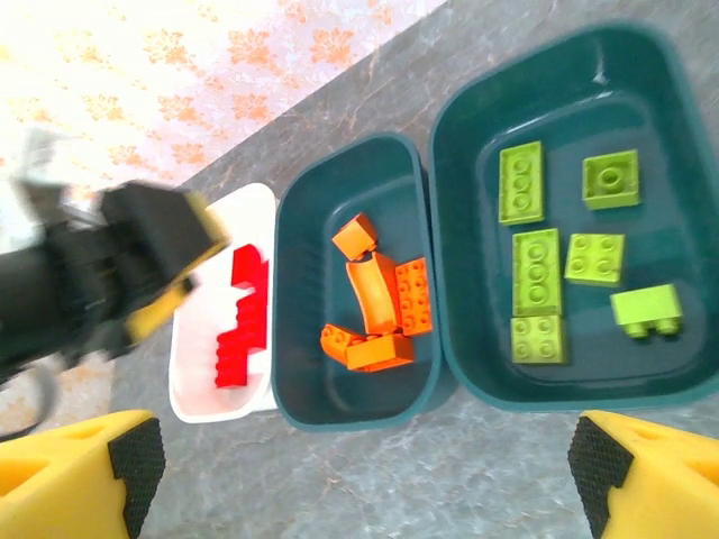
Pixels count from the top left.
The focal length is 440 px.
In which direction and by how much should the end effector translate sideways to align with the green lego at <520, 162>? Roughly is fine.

In the left-right direction, the green lego at <520, 162> is displaced from the claw by 12 cm to the right.

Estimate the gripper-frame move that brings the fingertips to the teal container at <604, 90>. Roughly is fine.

In the tool frame, the offset from the fingertips to the teal container at <604, 90> is 18 cm to the right, 5 cm up and 28 cm forward.

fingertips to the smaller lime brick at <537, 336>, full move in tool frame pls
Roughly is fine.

The hand-frame displacement from the fingertips to the smaller lime brick at <537, 336> is 12 cm to the right, 10 cm down and 18 cm forward.

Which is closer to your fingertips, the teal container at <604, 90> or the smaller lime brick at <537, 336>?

The fingertips lie closer to one of the teal container at <604, 90> and the smaller lime brick at <537, 336>: the smaller lime brick.

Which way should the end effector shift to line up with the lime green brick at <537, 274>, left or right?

Relative to the end effector, the lime green brick at <537, 274> falls on the right.

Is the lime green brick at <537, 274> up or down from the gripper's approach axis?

In the gripper frame, the vertical direction toward the lime green brick at <537, 274> is down.

